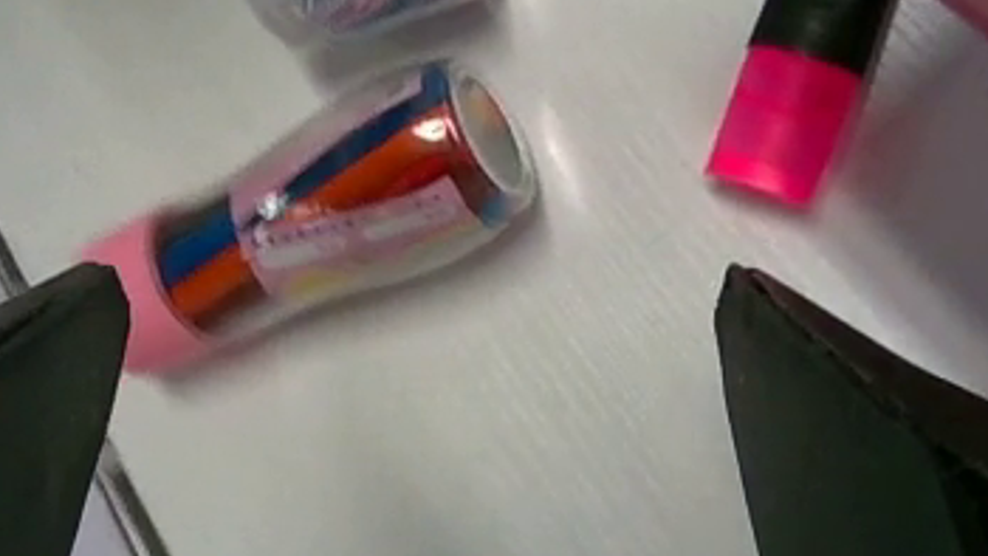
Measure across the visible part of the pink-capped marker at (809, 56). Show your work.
True size ≈ 2.7 cm
Edges: (751, 34), (865, 77)
Size in the image = √((865 - 751)² + (77 - 34)²) = 122 px
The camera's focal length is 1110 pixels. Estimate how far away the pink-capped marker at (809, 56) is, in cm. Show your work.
Depth = focal length · true size / size in the image = 1110 · 2.7 / 122 = 24.6 cm
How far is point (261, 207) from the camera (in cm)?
27.2
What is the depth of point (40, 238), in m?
0.358
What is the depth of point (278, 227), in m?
0.270
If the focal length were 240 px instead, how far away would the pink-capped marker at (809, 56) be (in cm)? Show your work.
Depth = focal length · true size / size in the image = 240 · 2.7 / 122 = 5.3 cm
